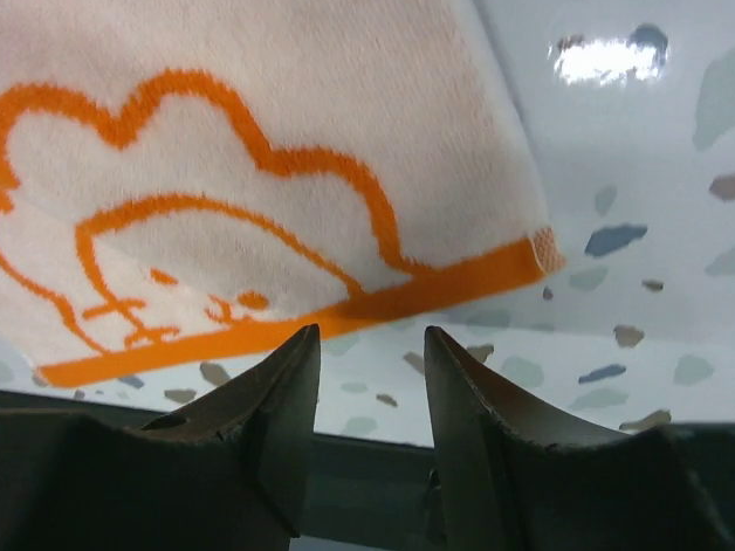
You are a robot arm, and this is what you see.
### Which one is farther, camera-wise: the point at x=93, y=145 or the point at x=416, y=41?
point at x=93, y=145

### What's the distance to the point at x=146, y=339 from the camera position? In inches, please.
7.7

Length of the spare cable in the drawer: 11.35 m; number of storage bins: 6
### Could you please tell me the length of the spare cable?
11.35 m

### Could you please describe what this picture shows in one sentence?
A pale towel with an orange border and orange line drawing lies on a white speckled surface, with two dark gripper fingers reaching in from the bottom.

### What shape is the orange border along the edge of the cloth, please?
A long, straight strip

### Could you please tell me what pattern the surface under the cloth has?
Scattered grey, greenish and brown speckles

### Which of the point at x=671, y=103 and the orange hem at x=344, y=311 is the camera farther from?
orange hem at x=344, y=311

